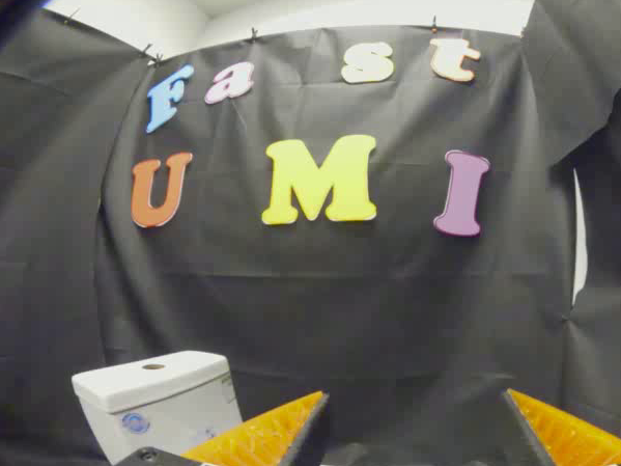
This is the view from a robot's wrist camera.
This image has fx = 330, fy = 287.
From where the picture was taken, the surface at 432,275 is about 999 millimeters away.
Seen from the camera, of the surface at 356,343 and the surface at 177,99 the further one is the surface at 177,99.
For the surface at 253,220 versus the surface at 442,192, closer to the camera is the surface at 442,192.
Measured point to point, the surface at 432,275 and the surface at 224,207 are 801 millimeters apart.
